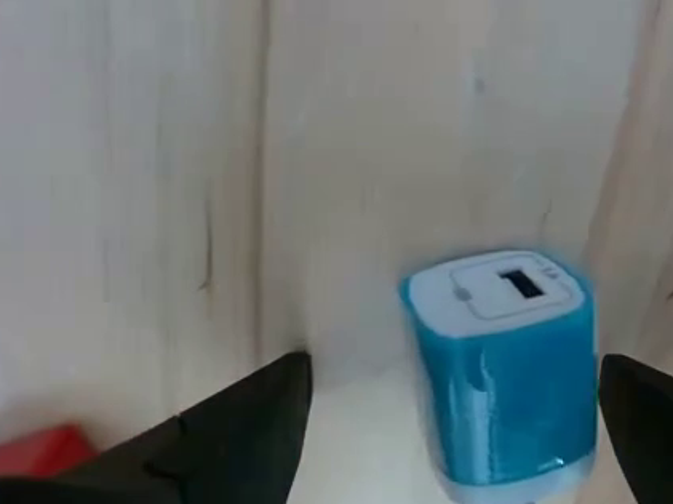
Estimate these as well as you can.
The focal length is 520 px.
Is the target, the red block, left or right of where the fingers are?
Left
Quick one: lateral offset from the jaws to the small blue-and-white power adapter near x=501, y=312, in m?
Right 0.004 metres
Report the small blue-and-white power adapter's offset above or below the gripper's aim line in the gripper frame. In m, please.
Up 0.023 metres
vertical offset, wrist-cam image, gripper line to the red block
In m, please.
Down 0.011 metres
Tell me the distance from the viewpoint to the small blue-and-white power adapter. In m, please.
0.083 metres
